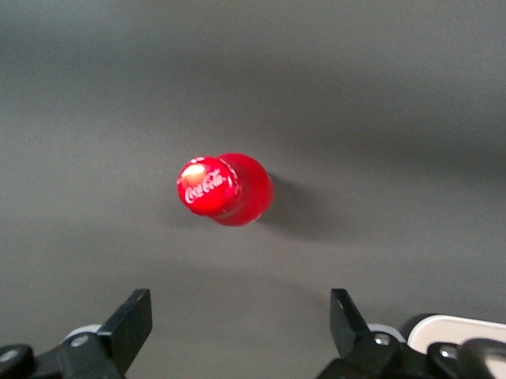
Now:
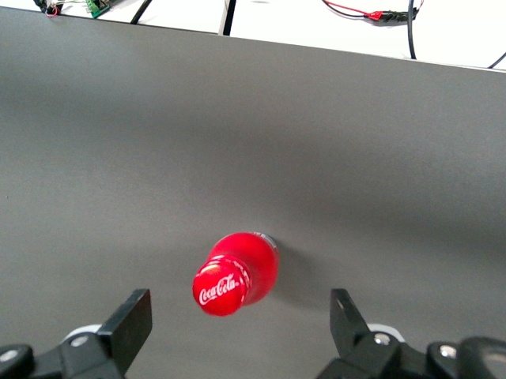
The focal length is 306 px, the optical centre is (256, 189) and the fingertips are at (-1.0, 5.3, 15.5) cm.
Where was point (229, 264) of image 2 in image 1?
[216, 161]
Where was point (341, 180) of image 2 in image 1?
[336, 108]
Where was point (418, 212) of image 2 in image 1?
[417, 137]
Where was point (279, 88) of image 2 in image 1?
[266, 13]
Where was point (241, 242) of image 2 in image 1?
[233, 159]
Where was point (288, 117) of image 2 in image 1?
[276, 44]
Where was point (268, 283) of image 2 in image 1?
[262, 201]
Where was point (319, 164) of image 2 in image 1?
[311, 93]
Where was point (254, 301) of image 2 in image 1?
[247, 218]
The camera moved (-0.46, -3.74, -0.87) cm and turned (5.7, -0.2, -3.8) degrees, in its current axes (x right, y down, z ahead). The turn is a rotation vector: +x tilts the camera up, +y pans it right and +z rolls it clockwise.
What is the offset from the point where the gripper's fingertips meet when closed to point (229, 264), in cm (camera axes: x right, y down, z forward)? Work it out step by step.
Match in image 1: (216, 161)
Lens distortion: small
With the camera's turn undone = (216, 161) rotated by (-5.7, 0.2, 3.8) degrees = (218, 189)
Shift in y = 189 - 264 = -75 px
Pixels from centre = 189 - 189 = 0 px
Depth = (focal length * move down - pixels from centre * move ahead) / shift = (306 * (-3.74) - 0 * (-0.87)) / (-75) = (-1144.44 - 0) / (-75) = -1144.44 / (-75) = 15.3 cm
Right of the camera = (x - centre x) * depth / focal length = (229 - 256) * 15.3 / 306 = -1.4 cm
Down from the camera = (y - centre y) * depth / focal length = (264 - 189) * 15.3 / 306 = 3.8 cm
Offset = (right, down, depth) - fingertips = (-1.4, 3.8, 15.3) - (-1.0, 5.3, 15.5) = (-0.4, -1.5, -0.2) cm
Is that point where the fingertips would close? maybe
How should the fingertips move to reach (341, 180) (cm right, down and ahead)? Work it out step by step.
Match in image 1: (336, 108)
Lens distortion: small
With the camera's turn undone = (336, 108) rotated by (-5.7, 0.2, 3.8) degrees = (340, 145)
Shift in y = 145 - 180 = -35 px
Pixels from centre = 145 - 189 = -44 px
Depth = (focal length * move down - pixels from centre * move ahead) / shift = (306 * (-3.74) - (-44) * (-0.87)) / (-35) = (-1144.44 - 38.28) / (-35) = -1182.72 / (-35) = 33.8 cm
Right of the camera = (x - centre x) * depth / focal length = (341 - 256) * 33.8 / 306 = 9.4 cm
Down from the camera = (y - centre y) * depth / focal length = (180 - 189) * 33.8 / 306 = -1.0 cm
Offset = (right, down, depth) - fingertips = (9.4, -1.0, 33.8) - (-1.0, 5.3, 15.5) = (10.4, -6.3, 18.3) cm
Is that point where the fingertips would close? no
